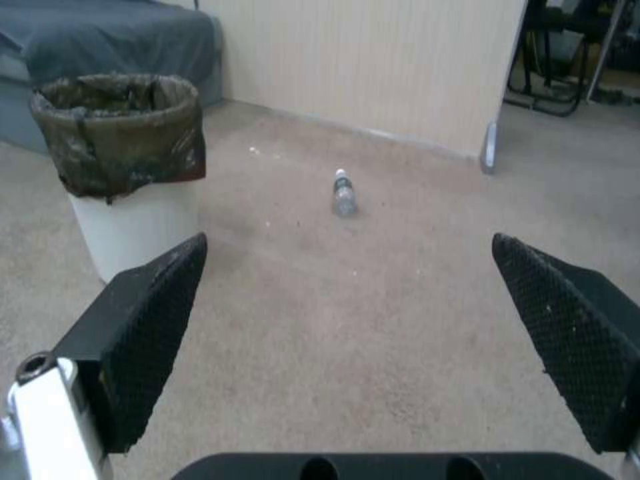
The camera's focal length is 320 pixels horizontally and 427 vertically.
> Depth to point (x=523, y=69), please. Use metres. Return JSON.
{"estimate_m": 2.79}
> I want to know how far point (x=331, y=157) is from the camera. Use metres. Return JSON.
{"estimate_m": 1.21}
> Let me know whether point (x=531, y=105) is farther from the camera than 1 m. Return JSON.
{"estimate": true}
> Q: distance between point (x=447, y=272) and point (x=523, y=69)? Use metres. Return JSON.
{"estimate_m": 2.76}
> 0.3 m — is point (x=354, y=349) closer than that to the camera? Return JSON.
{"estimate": false}
